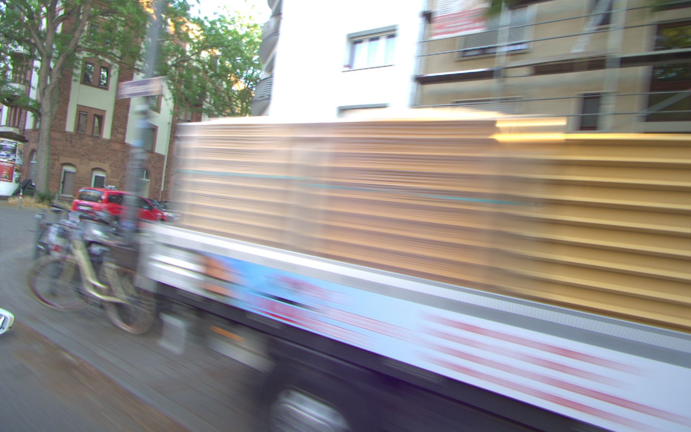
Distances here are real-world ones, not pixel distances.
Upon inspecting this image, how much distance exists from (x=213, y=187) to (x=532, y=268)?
2.11m

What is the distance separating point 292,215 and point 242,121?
73 centimetres

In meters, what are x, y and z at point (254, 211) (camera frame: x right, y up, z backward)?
(-0.62, 0.09, -2.36)

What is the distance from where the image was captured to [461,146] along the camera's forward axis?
1657 millimetres

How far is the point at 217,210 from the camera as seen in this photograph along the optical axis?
255 centimetres

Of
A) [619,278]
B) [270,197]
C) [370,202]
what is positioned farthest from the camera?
[270,197]

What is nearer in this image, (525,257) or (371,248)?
(525,257)

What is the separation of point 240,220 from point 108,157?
33.3 meters

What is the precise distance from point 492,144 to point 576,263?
0.61 metres

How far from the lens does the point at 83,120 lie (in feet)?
113

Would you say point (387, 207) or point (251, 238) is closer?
point (387, 207)

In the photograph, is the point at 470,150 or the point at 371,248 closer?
the point at 470,150

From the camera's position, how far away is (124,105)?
2949cm

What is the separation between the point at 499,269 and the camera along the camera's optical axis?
5.04 feet

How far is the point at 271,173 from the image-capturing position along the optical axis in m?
2.33

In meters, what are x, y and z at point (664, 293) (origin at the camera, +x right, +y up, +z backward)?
(1.17, -0.24, -1.30)

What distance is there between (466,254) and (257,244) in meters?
1.34

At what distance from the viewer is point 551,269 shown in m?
1.41

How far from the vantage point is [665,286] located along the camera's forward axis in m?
1.33

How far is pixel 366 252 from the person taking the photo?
195 centimetres

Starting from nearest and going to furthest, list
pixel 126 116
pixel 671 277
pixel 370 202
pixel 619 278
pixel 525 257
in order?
pixel 671 277 → pixel 619 278 → pixel 525 257 → pixel 370 202 → pixel 126 116

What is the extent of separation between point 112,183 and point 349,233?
3389 cm

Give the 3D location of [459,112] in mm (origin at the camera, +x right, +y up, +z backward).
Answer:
(546, 529, -1722)
